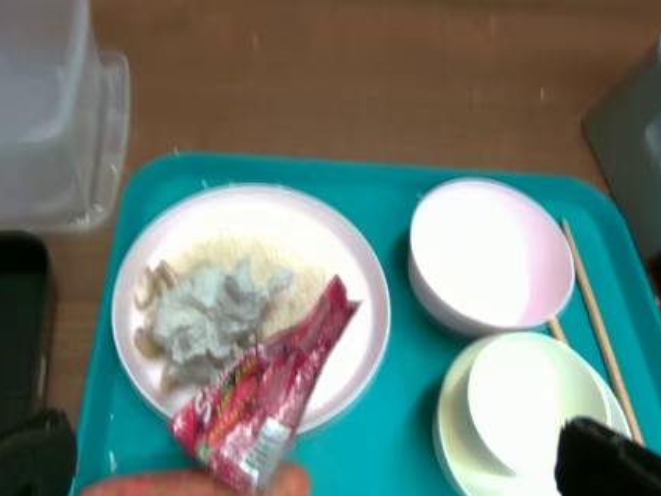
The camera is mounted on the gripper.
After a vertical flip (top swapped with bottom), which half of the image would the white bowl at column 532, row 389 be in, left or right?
Right
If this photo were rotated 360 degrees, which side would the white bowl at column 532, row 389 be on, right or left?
Right
